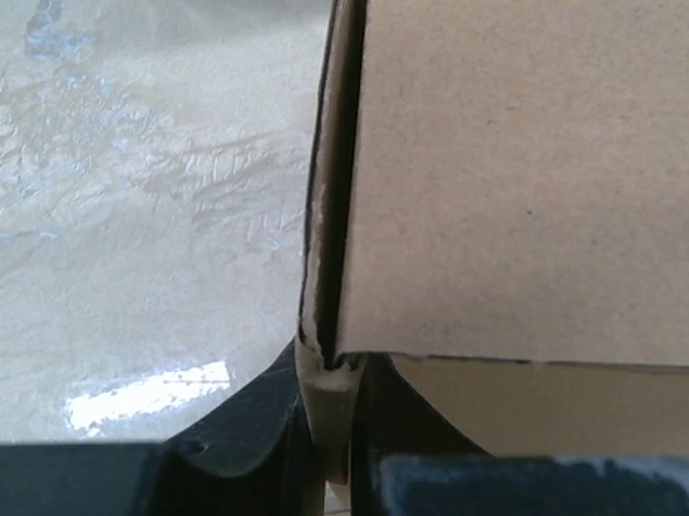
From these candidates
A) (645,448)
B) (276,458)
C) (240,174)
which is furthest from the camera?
(240,174)

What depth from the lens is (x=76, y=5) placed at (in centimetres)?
28.0

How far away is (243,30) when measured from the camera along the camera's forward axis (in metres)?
0.276

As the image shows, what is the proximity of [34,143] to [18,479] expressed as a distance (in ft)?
0.869

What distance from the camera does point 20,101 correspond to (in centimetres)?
26.6

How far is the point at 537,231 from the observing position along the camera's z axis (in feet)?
0.278

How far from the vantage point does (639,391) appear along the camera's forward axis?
0.728 feet

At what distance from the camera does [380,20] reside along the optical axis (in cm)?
10.3

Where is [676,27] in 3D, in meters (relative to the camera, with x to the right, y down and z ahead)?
(0.060, -0.042, 0.100)

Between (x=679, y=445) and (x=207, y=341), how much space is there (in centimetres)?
19.0

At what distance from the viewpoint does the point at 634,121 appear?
92 millimetres

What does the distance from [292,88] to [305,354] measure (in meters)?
0.206

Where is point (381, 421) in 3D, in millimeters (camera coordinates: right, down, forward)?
(6, 24, 85)

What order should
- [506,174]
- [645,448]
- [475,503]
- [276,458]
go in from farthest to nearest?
[645,448], [506,174], [276,458], [475,503]

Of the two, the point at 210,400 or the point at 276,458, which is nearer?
the point at 276,458

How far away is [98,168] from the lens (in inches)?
10.16

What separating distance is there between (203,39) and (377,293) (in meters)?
0.232

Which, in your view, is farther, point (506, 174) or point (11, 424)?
point (11, 424)

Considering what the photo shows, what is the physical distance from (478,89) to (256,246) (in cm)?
16.6

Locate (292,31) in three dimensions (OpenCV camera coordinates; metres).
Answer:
(-0.025, -0.109, 0.276)

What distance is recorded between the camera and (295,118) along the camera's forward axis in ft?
0.869

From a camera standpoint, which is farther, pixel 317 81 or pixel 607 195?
pixel 317 81

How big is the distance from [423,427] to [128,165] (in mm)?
216
